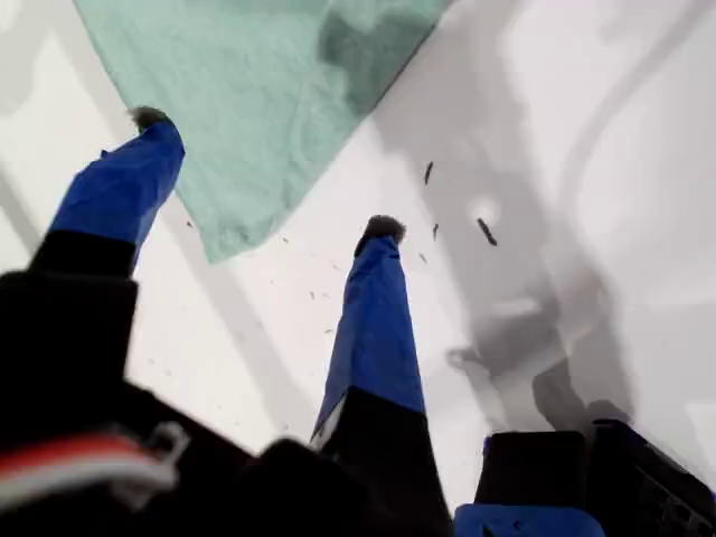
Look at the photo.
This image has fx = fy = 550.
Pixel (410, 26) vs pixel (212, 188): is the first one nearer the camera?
yep
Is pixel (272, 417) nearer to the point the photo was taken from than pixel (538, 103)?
nope
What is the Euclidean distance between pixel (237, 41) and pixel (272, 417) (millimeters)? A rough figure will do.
239
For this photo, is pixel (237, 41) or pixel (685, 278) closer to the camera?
pixel (685, 278)
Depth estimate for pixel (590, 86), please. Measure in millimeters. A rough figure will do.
204
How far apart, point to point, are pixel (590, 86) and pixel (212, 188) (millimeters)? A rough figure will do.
207
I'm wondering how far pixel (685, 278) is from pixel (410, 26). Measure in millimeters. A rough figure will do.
148
